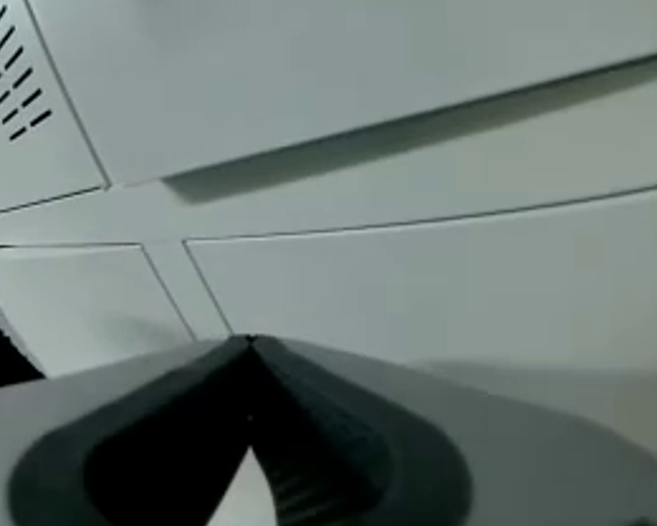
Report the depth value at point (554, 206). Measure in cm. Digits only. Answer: 9.3
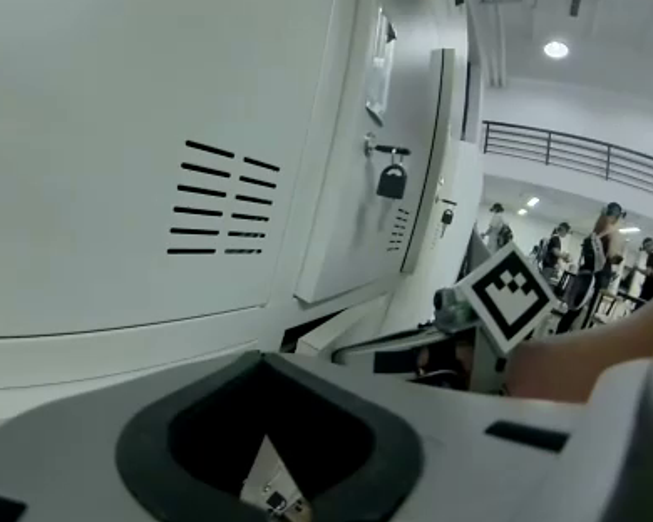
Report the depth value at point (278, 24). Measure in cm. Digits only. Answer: 11.0
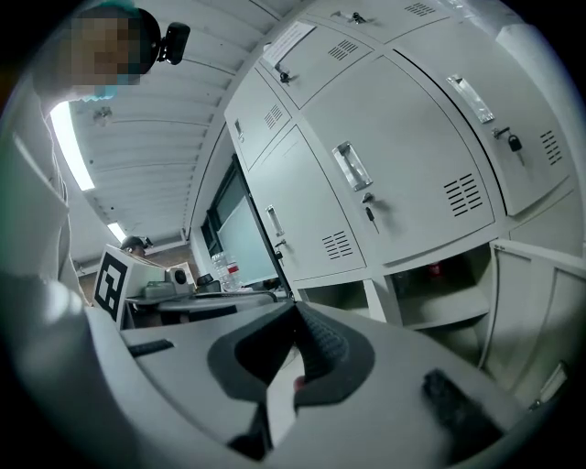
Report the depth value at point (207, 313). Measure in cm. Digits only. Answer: 9.5
